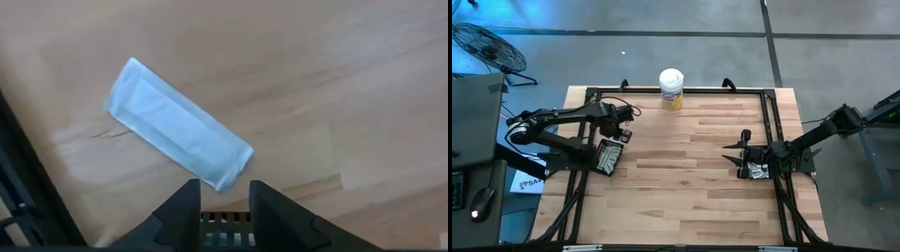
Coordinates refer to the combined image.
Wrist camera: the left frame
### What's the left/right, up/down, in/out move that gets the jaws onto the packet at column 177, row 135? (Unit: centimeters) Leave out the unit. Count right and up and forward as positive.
(-2.6, +0.7, +5.9)

